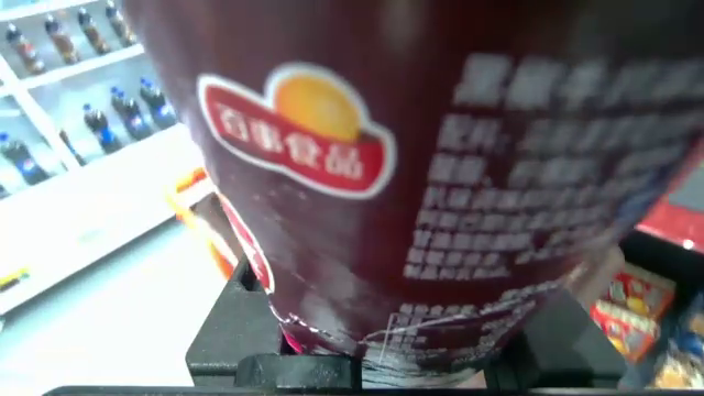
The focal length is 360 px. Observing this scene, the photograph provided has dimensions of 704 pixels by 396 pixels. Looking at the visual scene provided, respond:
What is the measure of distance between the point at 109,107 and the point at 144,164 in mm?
222

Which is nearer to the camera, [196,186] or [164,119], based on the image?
[196,186]

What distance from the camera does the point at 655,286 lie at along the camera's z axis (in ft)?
2.087

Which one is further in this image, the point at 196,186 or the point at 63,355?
the point at 63,355

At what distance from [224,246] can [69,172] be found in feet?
3.412

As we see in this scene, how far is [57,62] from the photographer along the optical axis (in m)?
1.192

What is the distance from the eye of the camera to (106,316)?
4.520 ft

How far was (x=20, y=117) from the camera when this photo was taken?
1125mm

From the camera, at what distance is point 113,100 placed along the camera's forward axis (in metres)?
1.261

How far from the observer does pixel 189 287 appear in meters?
1.435

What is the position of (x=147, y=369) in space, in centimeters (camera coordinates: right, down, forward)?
(-67.9, 56.6, 121.7)

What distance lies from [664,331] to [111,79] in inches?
64.16

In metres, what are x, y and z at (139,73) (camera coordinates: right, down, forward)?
(-0.759, -0.455, 1.309)

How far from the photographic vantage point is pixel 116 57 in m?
1.259

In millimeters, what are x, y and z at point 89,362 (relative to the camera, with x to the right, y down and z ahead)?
(-902, 562, 1256)

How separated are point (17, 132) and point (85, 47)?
349 millimetres

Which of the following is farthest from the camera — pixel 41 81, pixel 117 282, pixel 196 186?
pixel 117 282

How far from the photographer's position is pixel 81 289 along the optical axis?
1.410 metres

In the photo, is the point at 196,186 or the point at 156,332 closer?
the point at 196,186

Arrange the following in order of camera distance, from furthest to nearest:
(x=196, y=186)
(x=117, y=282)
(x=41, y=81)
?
(x=117, y=282) → (x=41, y=81) → (x=196, y=186)

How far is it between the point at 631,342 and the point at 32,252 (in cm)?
166.8

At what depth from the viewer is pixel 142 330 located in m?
1.322

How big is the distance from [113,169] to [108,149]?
74 millimetres
